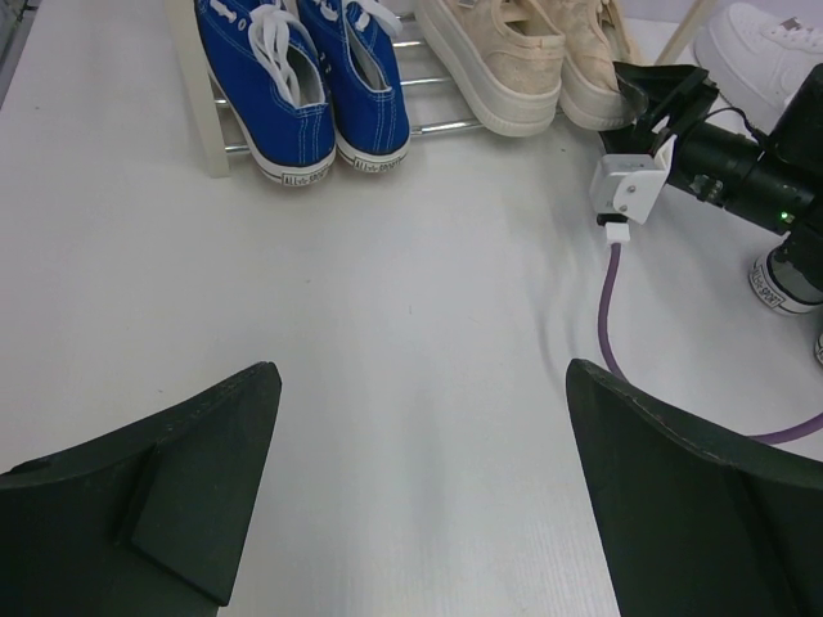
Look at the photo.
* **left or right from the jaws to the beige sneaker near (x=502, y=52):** Right.
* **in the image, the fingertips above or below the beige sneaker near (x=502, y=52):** Below.
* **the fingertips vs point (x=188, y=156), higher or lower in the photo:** Lower.
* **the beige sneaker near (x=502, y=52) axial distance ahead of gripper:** 0.368 metres.
